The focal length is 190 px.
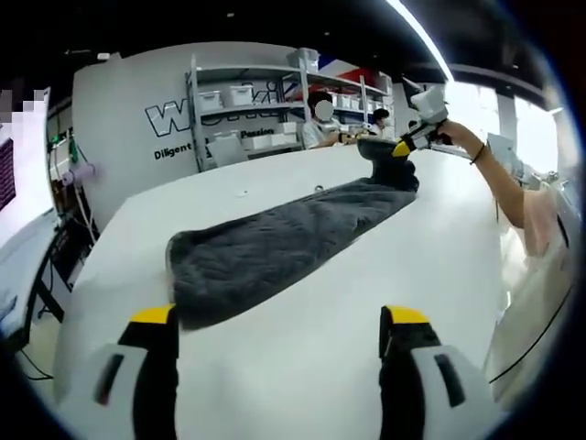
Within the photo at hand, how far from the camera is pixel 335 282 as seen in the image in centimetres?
20.3

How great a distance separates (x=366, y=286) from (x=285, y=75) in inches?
135.41

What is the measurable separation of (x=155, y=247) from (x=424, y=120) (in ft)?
2.059

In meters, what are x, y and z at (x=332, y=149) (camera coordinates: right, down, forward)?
(0.304, -0.491, 1.253)

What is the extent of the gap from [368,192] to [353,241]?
14.9 centimetres

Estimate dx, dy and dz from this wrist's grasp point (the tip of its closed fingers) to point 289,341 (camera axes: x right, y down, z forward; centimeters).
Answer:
(0.3, 5.5, 2.0)

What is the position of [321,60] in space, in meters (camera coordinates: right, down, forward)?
(0.719, -3.488, 3.095)

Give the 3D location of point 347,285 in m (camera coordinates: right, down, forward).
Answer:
(0.064, 0.071, 0.197)

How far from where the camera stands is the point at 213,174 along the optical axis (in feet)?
2.866

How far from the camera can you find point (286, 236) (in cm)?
25.6

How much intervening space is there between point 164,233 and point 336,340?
0.383 metres

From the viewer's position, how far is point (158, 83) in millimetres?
1706

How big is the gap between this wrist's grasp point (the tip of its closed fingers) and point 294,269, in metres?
0.085

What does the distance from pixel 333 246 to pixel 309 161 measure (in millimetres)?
702

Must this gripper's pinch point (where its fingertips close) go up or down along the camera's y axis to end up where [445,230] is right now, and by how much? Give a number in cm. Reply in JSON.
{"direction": "up", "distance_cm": 3.3}

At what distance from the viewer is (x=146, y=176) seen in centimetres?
204.9

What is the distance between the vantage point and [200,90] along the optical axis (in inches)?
84.32

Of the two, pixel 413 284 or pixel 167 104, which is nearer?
pixel 413 284

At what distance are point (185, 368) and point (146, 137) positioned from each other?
2.846 metres

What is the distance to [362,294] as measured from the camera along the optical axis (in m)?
0.181

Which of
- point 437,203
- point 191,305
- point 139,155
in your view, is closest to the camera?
point 191,305

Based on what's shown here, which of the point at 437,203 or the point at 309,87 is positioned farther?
the point at 309,87

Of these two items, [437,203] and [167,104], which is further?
[167,104]

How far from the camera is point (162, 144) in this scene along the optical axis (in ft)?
6.843

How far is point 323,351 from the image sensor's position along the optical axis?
131 millimetres

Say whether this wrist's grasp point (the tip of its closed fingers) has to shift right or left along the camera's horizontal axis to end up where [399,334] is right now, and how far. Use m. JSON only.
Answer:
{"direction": "right", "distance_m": 0.054}

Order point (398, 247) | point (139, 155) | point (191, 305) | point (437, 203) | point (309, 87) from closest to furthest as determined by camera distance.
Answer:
1. point (191, 305)
2. point (398, 247)
3. point (437, 203)
4. point (139, 155)
5. point (309, 87)
